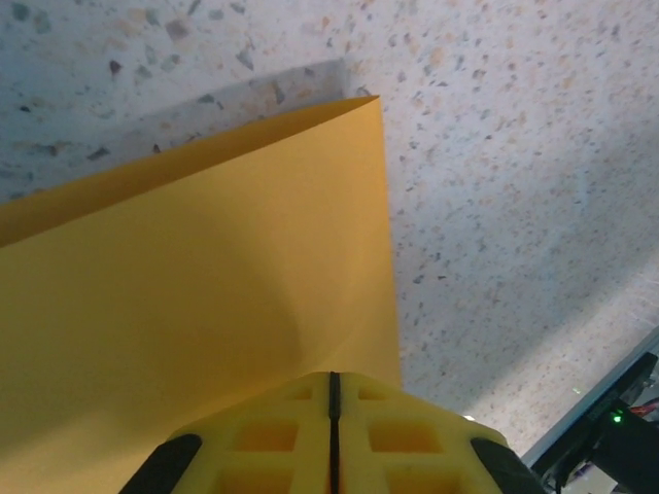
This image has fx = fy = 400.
Q: How far the fingers are from the paper located at (157, 306)? Tell me briefly.
A: Around 0.046 m, I'd say.
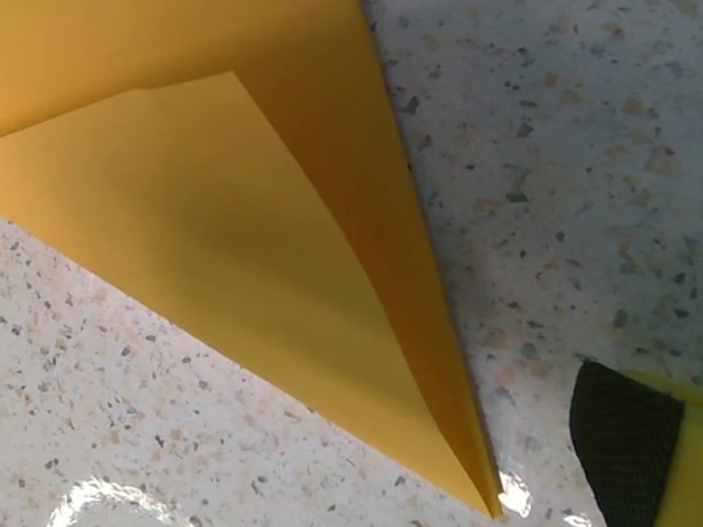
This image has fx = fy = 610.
Q: How far the fingers are from the paper located at (134, 34)? Tell me briefly.
A: Around 0.079 m, I'd say.
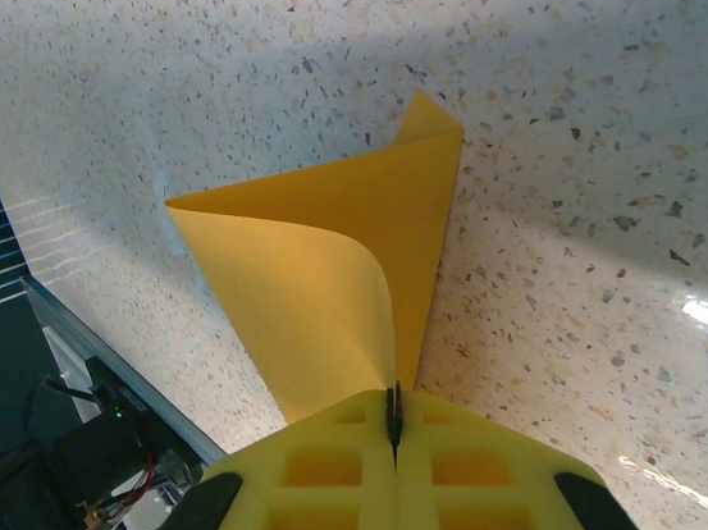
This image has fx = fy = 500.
Q: How far the fingers are from the paper located at (318, 257)? Tell me briefly.
A: Around 0.041 m, I'd say.
